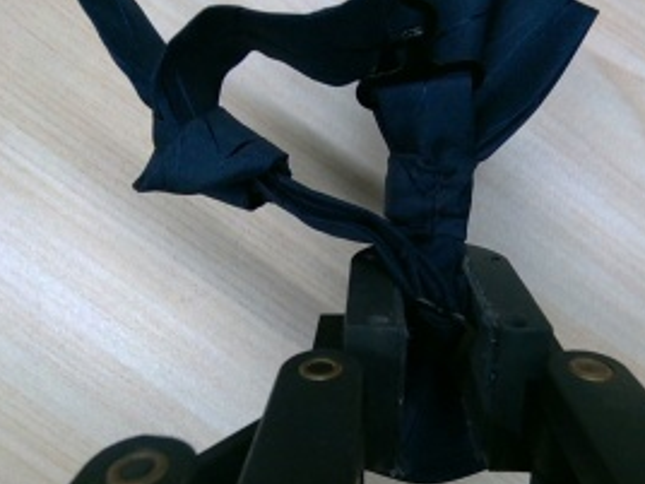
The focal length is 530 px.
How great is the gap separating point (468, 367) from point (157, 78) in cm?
7.2

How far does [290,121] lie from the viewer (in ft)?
0.51

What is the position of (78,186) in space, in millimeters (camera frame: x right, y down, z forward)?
(-69, -16, 157)

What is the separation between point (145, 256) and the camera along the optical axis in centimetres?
15.4

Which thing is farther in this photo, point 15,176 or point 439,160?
point 15,176

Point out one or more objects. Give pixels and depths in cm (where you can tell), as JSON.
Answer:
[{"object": "pinched band", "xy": [424, 225]}, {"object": "knotted strap", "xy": [212, 152], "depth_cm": 9.5}]

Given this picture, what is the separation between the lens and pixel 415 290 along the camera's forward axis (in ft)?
0.30

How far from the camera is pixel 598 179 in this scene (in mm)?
148

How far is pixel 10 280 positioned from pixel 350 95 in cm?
10.9

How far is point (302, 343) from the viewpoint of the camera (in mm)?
149

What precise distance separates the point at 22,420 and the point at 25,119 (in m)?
0.09

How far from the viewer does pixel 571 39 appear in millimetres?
84

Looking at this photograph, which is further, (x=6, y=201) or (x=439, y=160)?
(x=6, y=201)

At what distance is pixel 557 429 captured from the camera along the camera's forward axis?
64 mm

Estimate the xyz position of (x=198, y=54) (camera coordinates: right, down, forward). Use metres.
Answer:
(-0.021, -0.032, 0.092)

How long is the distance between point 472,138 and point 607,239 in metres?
0.09

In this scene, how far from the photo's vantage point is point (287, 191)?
0.313ft
